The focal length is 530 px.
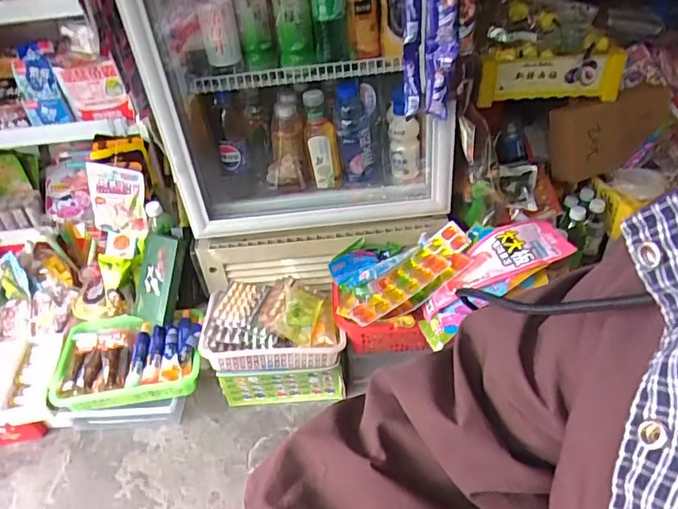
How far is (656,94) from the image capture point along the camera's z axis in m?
1.09

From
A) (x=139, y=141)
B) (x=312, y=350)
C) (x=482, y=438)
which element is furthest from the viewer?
(x=139, y=141)

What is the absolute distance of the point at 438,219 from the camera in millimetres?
1040

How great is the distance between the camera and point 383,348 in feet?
3.31

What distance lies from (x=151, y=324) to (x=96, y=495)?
31.9 cm

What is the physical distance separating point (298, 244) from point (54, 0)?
630mm

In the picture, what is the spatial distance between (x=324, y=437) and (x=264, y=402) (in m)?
0.74

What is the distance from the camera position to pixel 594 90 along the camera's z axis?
1066 millimetres

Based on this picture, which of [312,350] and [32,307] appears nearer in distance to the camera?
[312,350]

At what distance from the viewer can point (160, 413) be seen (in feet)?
3.37

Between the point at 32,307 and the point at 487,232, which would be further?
the point at 32,307

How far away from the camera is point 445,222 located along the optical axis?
1.04 metres

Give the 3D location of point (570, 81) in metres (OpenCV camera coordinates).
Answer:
(0.462, -0.345, 1.059)

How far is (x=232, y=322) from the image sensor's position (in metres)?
1.01

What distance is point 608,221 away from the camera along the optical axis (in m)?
1.11

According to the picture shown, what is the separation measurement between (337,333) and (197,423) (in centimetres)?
32.7

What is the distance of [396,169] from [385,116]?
107 millimetres

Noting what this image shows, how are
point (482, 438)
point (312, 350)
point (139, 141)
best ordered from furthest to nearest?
point (139, 141)
point (312, 350)
point (482, 438)

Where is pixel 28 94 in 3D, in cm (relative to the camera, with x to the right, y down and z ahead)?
(-61.2, -31.5, 104.7)

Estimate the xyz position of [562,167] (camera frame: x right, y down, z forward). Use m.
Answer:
(0.481, -0.186, 1.139)

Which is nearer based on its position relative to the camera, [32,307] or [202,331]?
[202,331]

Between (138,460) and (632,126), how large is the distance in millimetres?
1185

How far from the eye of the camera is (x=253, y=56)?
94.1 cm
